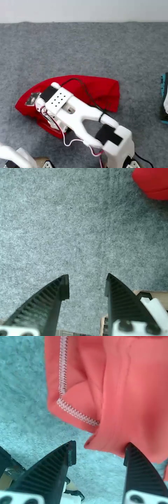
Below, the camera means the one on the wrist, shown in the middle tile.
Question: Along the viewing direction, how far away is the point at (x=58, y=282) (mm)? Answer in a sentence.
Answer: In camera coordinates, the point at (x=58, y=282) has a depth of 121 millimetres.

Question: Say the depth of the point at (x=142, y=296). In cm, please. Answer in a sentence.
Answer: The range from the camera to the point at (x=142, y=296) is 22.8 centimetres.

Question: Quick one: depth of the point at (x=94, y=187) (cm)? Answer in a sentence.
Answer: Along the camera's viewing axis, the point at (x=94, y=187) is 19.5 centimetres out.

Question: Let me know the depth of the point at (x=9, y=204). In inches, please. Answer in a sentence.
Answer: The distance between the lens and the point at (x=9, y=204) is 8.4 inches.

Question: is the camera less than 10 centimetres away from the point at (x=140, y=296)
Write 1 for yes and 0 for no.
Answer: 0

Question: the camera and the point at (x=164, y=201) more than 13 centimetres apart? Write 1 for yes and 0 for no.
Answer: 1

